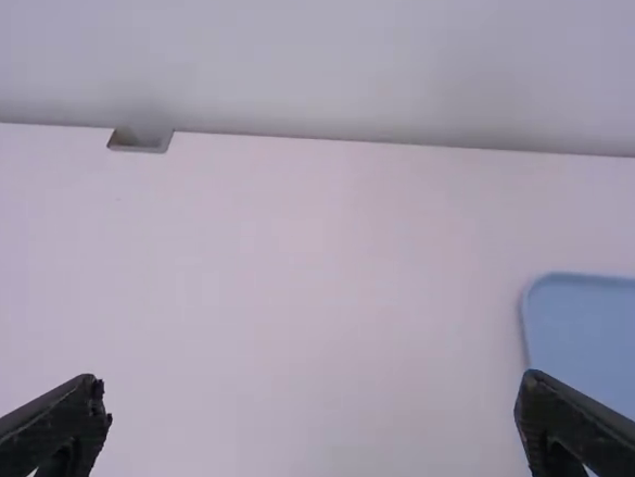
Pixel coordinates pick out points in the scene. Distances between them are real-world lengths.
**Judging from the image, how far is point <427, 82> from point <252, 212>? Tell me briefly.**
7.9 inches or so.

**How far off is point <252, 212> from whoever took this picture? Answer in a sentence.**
Point <252, 212> sits about 15.2 inches away.

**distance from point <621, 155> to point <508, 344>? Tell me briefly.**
Around 10.5 inches, point to point.

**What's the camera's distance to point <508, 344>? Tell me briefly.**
Roughly 12.4 inches from the viewpoint.

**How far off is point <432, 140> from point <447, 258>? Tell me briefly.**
Somewhere around 6.0 inches.

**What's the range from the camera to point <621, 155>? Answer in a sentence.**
Its depth is about 17.3 inches.

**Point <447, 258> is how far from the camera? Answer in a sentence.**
It's roughly 14.1 inches from the lens.

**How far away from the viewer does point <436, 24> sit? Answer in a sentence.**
It's about 13.7 inches away.

